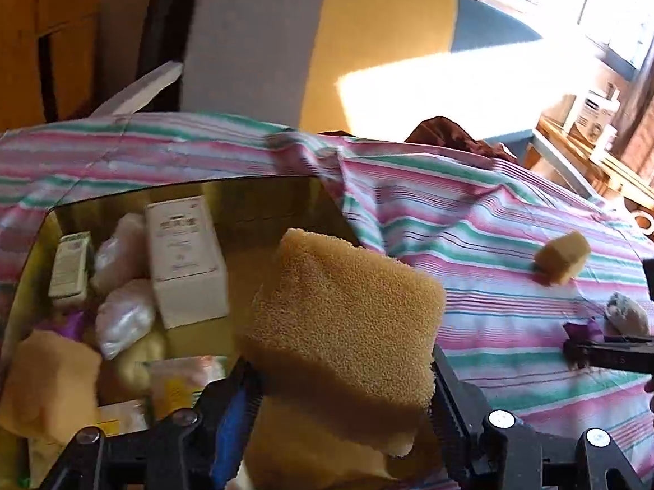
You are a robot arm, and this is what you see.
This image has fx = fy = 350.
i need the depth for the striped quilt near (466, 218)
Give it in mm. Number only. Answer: 410
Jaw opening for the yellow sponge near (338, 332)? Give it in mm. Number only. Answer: 56
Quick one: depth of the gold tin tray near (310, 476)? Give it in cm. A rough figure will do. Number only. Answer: 19
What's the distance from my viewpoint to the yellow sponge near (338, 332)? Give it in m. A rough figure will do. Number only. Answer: 0.09
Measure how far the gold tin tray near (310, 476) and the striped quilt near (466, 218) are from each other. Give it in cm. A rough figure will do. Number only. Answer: 34
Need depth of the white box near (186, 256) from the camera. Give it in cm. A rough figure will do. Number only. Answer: 23
